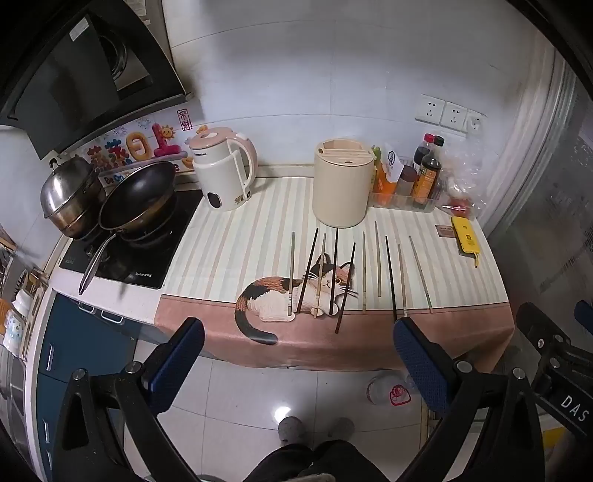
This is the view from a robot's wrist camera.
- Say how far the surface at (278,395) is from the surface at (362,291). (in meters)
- 0.797 meters
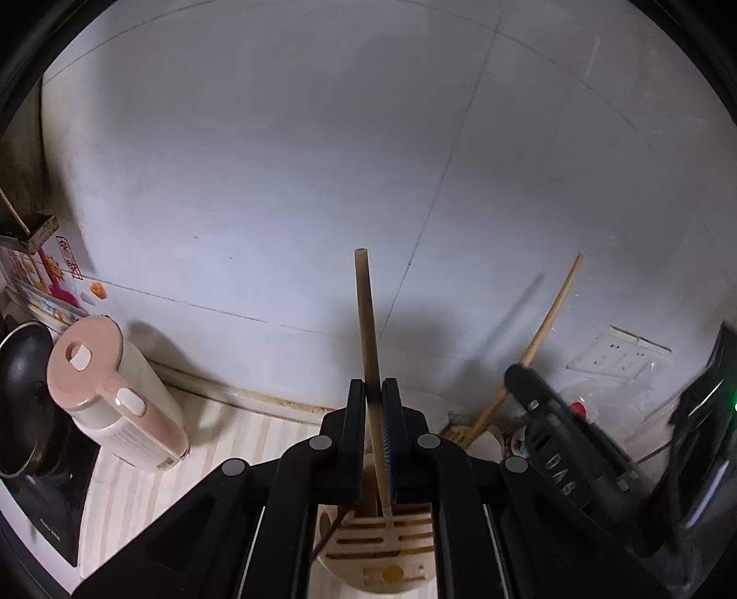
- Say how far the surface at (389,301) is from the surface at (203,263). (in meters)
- 0.172 meters
